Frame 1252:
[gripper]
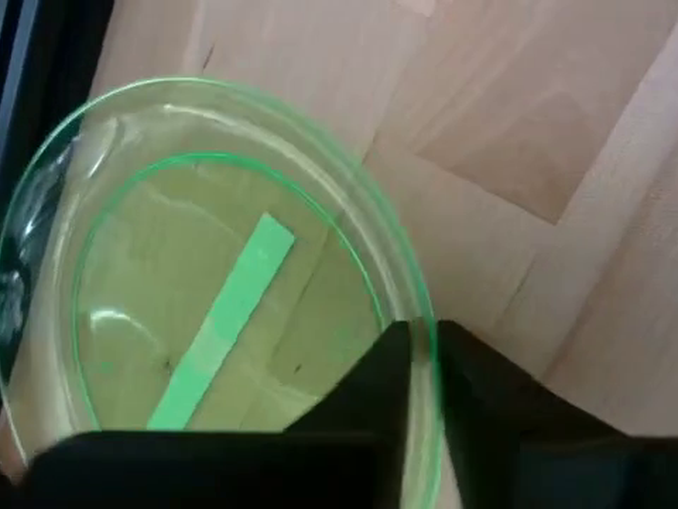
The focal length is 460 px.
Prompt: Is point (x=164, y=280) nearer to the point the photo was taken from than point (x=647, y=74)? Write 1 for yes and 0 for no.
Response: 0

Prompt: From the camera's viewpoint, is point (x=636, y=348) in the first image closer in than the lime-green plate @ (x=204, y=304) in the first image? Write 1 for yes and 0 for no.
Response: 1

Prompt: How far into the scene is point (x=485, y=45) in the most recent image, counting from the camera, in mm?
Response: 97 mm

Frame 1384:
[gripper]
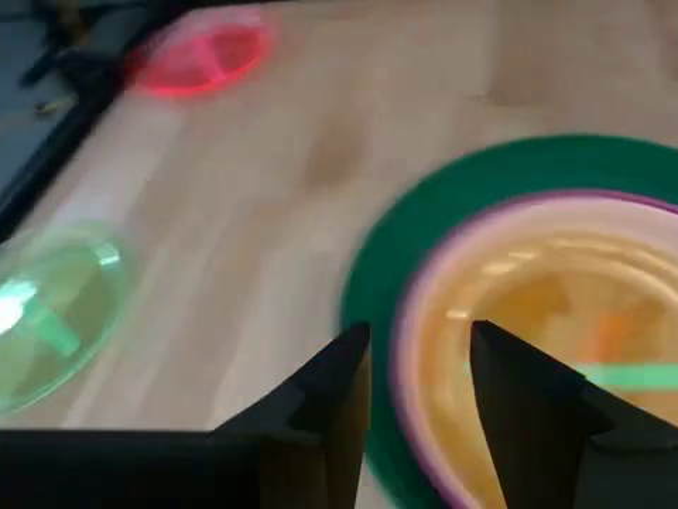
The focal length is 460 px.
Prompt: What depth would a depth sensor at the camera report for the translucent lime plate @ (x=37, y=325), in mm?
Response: 341 mm

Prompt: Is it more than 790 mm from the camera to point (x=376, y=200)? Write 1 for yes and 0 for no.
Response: 0

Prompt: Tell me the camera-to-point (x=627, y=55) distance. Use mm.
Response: 362 mm

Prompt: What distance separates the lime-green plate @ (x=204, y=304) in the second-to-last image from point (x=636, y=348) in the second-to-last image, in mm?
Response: 115 mm

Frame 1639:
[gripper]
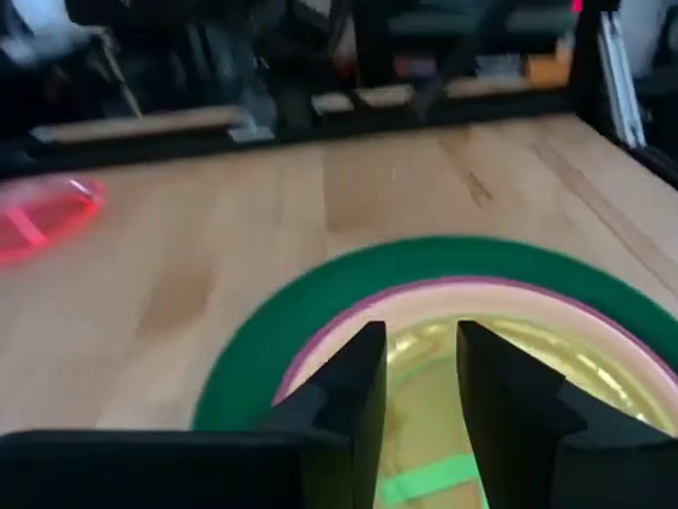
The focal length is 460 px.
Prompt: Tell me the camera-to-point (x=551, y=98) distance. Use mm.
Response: 562 mm

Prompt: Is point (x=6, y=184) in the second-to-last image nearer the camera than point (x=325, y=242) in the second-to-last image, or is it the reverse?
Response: point (x=325, y=242) in the second-to-last image

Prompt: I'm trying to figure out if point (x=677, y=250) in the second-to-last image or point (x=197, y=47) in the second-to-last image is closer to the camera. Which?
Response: point (x=677, y=250) in the second-to-last image

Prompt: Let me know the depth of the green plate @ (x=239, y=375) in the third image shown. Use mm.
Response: 242 mm

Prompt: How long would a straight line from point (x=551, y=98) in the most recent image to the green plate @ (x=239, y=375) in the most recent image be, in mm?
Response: 524 mm

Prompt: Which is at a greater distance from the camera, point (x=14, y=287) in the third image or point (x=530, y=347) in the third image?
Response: point (x=14, y=287) in the third image

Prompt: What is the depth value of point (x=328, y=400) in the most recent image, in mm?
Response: 66 mm

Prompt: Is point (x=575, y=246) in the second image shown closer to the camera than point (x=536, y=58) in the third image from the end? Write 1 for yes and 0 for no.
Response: 0

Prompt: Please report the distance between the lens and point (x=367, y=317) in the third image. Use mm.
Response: 258 mm

